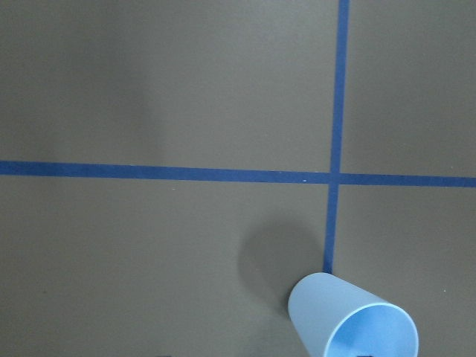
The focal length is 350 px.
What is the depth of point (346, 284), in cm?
27.8
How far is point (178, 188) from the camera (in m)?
0.27
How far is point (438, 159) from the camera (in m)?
0.33
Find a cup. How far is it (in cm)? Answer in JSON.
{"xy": [341, 320], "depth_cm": 23.1}
